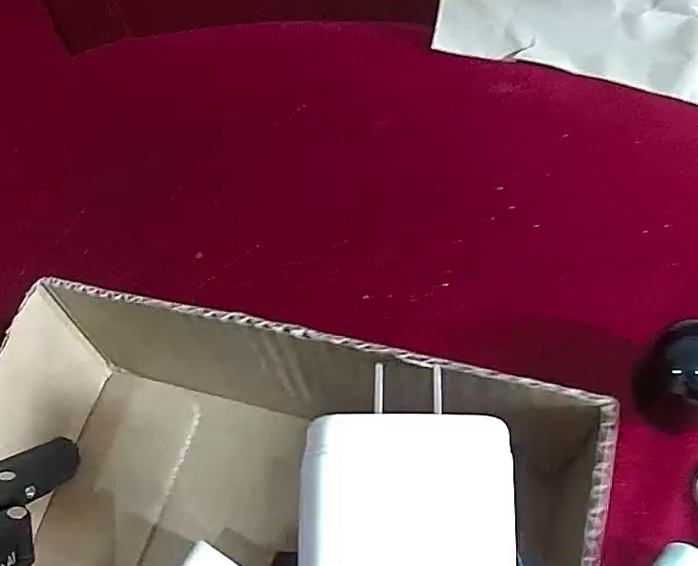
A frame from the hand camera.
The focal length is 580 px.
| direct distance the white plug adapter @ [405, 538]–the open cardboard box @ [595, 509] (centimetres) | 6.2 |
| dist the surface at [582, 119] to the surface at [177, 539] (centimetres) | 29.4 |
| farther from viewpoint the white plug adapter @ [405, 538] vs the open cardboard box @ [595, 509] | open cardboard box |
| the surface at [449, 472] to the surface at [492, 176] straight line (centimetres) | 21.3 |
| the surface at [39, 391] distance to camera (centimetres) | 20.7 |
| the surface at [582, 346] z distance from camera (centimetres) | 22.5 |
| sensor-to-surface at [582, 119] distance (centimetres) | 30.5 |
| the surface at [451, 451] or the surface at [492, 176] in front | surface at [451, 451] |
